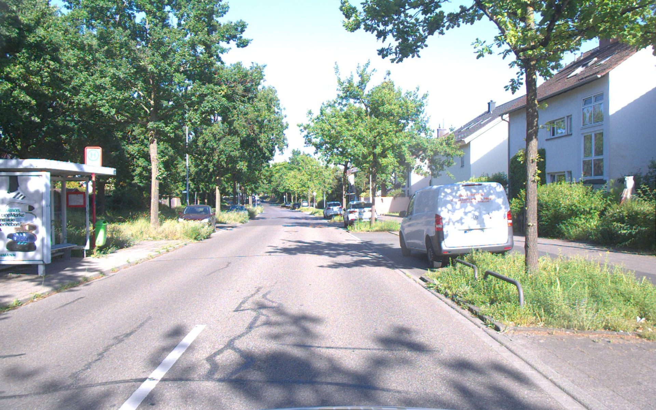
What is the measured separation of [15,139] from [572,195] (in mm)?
30477

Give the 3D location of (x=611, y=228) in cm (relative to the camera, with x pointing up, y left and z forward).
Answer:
(-78, -859, 1705)

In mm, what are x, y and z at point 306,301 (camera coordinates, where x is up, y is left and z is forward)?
(-1504, 431, 8738)

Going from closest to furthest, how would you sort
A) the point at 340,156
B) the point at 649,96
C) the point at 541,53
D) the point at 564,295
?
the point at 564,295 → the point at 541,53 → the point at 649,96 → the point at 340,156

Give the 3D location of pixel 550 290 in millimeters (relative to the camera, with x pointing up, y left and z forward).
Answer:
(-1106, -2832, 7191)

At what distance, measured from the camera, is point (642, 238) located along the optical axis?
15187 millimetres

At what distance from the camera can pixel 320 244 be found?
2043cm

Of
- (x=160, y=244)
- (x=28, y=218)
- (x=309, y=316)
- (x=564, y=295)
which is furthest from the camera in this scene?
(x=160, y=244)

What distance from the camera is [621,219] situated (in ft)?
53.8

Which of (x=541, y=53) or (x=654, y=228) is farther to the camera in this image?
(x=654, y=228)

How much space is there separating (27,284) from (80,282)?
0.96 meters

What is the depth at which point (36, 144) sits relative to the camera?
28.9 meters

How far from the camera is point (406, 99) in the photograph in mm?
27598

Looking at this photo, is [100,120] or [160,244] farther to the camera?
[100,120]

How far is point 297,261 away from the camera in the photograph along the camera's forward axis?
14.3 meters

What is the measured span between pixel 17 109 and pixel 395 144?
1654 cm

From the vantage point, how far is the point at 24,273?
42.0 ft

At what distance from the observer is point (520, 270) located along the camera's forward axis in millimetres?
8634

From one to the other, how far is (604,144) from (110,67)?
2263 cm

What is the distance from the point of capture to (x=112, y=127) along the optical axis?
1080 inches

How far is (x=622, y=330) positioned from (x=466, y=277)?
3.31 meters

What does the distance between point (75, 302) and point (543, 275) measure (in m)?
7.61

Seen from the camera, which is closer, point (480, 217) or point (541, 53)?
point (541, 53)
